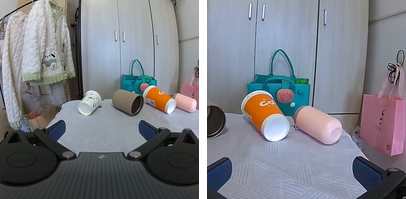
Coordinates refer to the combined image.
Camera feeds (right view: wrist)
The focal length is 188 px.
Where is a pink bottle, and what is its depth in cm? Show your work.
Location: (318, 124)
Opposite edges: (310, 135), (324, 112)
Apparent span = √((324 − 310)² + (135 − 112)²) = 27 px
Physical span ≈ 6.0 cm
Depth = focal length × physical span ÷ apparent span = 188 × 6.0 ÷ 27 = 41.8 cm
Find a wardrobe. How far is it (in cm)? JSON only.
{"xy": [284, 16], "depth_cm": 95.2}
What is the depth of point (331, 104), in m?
1.185
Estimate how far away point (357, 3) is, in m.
0.993
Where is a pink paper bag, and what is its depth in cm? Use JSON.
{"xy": [383, 124], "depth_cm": 84.5}
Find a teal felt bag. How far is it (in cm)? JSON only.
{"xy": [280, 92], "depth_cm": 85.1}
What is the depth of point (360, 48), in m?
1.101
